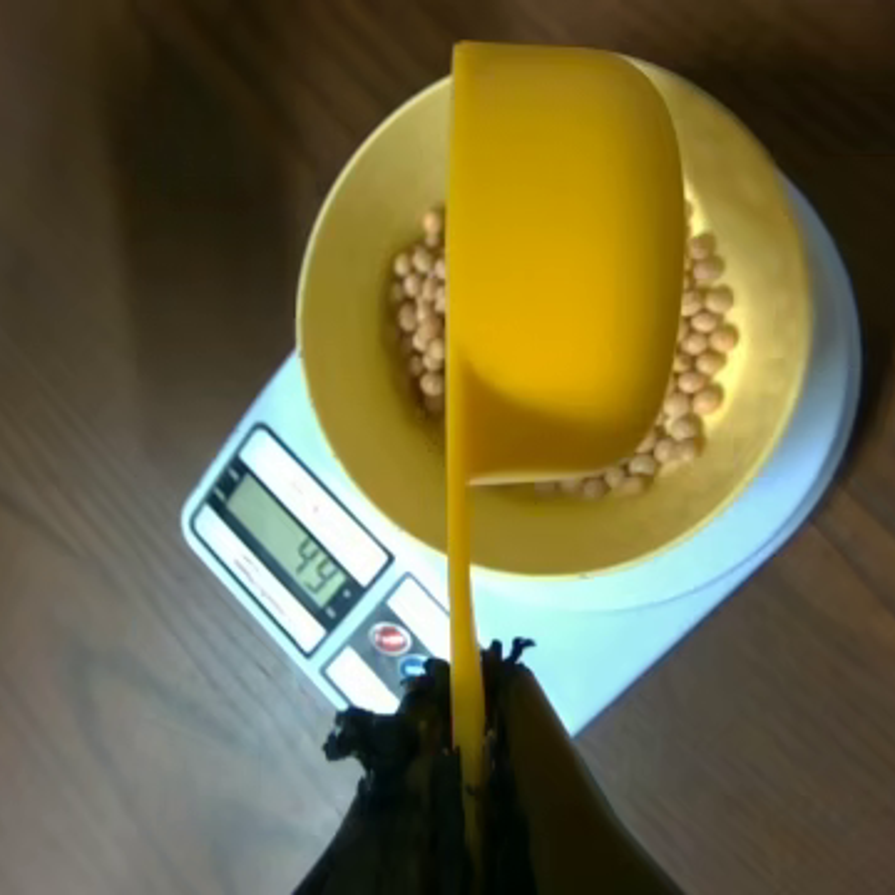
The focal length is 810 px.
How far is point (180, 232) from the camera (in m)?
0.30
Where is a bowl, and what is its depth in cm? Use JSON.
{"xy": [545, 535], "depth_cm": 20.5}
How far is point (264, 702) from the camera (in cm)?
31.2
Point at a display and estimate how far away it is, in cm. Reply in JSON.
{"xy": [259, 510], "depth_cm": 28.4}
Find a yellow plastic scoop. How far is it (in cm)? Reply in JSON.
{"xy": [568, 227], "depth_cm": 10.2}
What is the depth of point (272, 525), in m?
0.28
